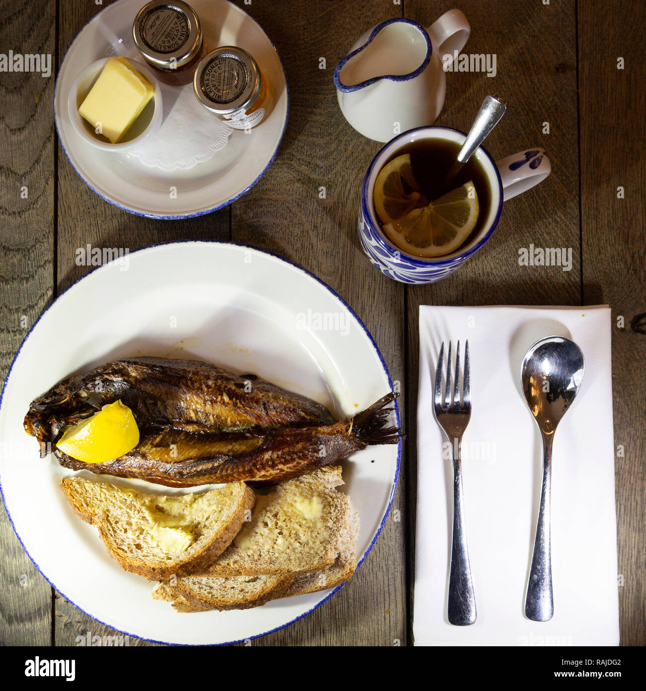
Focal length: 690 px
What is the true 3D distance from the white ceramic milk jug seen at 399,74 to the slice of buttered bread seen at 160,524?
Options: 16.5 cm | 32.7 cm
32.7 cm
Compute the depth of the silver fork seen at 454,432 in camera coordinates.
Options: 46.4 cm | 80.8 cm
46.4 cm
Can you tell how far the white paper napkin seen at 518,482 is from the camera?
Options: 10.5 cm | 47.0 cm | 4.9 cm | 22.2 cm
47.0 cm
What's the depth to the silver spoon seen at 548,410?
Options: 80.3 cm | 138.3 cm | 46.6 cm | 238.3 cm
46.6 cm
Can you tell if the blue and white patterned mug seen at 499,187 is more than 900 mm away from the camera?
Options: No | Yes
No
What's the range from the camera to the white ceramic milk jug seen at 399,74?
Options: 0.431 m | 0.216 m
0.431 m
